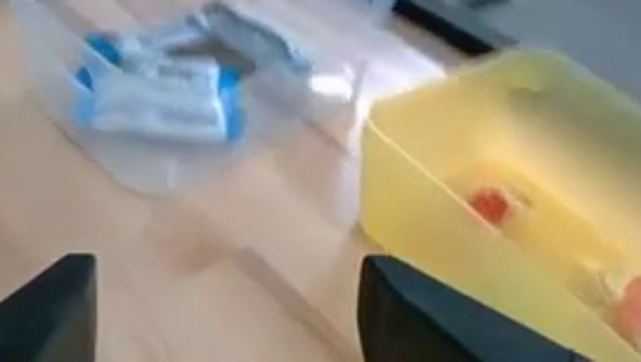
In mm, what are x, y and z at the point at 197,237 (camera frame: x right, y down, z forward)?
(-61, 28, 373)

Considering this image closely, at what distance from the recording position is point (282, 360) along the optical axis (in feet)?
1.083

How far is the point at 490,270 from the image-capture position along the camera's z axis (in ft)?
1.069

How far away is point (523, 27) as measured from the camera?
2.260 m

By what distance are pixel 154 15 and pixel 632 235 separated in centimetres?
31.6

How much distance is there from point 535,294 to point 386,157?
0.085 meters

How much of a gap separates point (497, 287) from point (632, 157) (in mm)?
123

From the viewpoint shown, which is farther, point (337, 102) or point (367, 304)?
point (337, 102)

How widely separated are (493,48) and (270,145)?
0.562 feet

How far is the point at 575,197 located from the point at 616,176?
0.024 metres

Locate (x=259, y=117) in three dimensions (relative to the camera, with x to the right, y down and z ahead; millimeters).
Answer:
(-37, -37, 449)

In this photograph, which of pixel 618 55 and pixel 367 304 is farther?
pixel 618 55

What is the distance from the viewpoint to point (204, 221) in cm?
38.2

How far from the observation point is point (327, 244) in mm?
386

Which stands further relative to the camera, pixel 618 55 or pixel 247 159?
pixel 618 55

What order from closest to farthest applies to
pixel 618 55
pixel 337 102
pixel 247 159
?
pixel 247 159 < pixel 337 102 < pixel 618 55

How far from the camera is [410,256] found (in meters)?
0.370

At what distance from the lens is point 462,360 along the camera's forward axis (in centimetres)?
8.4

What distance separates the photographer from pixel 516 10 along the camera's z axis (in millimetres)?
2326

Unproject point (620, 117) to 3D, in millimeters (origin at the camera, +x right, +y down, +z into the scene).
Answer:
(141, -31, 402)

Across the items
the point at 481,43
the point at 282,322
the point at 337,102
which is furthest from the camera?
the point at 481,43

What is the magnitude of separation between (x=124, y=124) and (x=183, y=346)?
13.9 cm

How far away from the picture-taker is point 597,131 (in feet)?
1.357
